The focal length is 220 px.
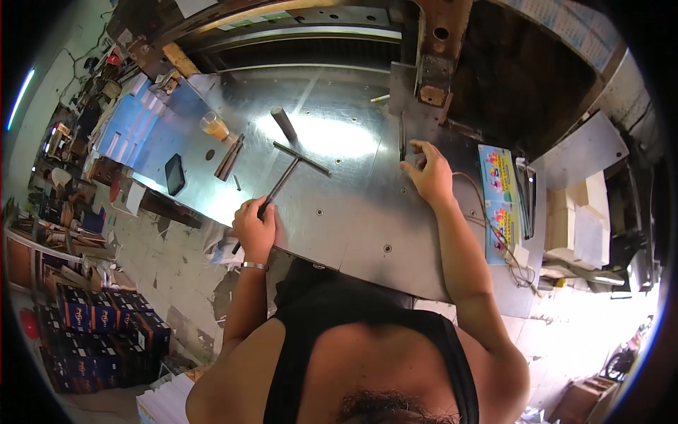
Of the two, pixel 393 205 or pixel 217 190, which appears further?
pixel 217 190

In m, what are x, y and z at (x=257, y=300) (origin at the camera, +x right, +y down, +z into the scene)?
(-0.160, 0.185, 0.414)

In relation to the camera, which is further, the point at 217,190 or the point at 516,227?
the point at 217,190

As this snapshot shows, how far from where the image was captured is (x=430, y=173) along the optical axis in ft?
1.326

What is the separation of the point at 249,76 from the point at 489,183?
2.794ft

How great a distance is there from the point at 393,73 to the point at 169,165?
76.9 centimetres

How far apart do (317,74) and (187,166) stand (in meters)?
0.534

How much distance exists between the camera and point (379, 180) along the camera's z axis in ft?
1.622

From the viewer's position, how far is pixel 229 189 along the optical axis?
55.7cm

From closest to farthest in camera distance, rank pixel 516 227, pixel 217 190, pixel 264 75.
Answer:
1. pixel 516 227
2. pixel 217 190
3. pixel 264 75

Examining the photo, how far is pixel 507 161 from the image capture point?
42.8 cm

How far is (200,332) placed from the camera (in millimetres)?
1197

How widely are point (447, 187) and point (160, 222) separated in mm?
1993

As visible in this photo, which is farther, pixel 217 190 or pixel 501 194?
pixel 217 190

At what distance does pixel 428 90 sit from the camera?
335 mm

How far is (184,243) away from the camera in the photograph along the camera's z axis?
1.375 meters

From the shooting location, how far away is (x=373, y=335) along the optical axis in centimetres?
20.4

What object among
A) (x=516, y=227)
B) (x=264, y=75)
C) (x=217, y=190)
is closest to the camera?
(x=516, y=227)

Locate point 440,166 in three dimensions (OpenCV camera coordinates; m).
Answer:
(0.217, -0.093, 0.397)

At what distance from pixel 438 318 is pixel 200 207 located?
0.636m

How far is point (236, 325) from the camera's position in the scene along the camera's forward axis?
1.208 feet

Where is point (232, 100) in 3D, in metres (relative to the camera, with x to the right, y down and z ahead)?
(-0.361, -0.401, 0.653)

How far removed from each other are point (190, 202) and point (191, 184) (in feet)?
0.203
